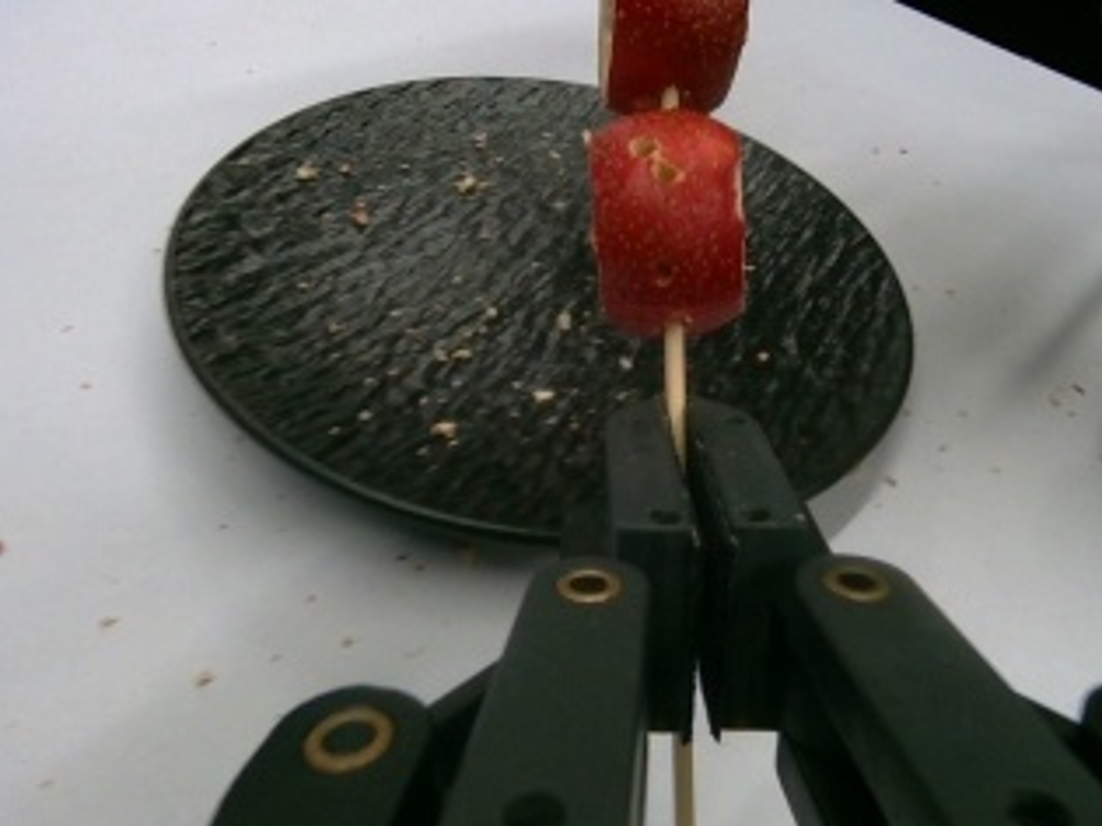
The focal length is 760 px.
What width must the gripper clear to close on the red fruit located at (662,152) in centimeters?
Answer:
1.8
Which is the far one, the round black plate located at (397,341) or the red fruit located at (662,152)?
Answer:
round black plate
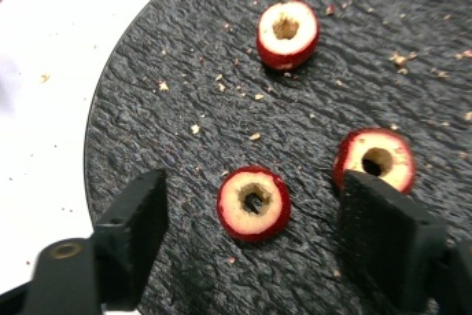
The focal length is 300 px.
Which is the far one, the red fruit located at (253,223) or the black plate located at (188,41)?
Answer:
black plate
